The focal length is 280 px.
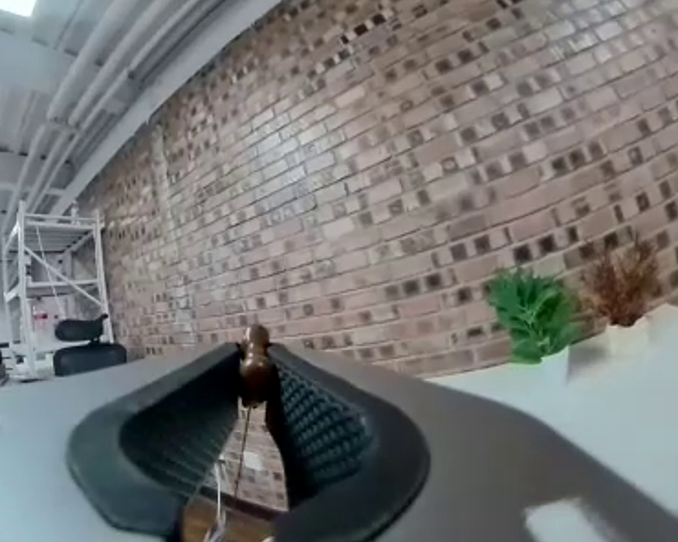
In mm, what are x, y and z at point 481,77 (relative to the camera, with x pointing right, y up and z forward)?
(469, 548, 716)

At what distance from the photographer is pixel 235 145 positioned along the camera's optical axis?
105.1 cm

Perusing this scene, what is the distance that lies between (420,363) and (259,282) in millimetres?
638

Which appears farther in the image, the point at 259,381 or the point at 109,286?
the point at 109,286

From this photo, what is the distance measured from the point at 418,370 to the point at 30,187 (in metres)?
3.60

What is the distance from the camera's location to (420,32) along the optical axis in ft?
2.44

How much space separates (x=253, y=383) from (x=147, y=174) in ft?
5.68

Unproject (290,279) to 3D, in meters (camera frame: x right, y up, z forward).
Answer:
(-0.175, -0.033, 1.022)

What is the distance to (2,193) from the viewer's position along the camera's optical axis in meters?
1.74

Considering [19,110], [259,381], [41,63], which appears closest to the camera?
[259,381]

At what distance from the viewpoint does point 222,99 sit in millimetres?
1053

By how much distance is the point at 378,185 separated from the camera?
87.4cm

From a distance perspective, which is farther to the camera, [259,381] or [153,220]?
[153,220]

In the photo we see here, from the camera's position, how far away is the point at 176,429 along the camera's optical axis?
6.3 cm

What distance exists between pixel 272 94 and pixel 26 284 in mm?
1880

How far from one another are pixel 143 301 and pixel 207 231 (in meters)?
0.71

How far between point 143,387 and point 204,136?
4.537 ft

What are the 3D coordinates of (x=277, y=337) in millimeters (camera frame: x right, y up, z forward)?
(-227, -263, 1065)

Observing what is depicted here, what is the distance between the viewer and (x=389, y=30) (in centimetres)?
77.5

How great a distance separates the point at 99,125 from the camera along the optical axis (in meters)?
1.56

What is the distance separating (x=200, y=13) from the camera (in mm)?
1143

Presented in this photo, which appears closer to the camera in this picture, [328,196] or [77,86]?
[328,196]

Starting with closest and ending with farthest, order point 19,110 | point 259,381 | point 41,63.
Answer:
point 259,381
point 41,63
point 19,110
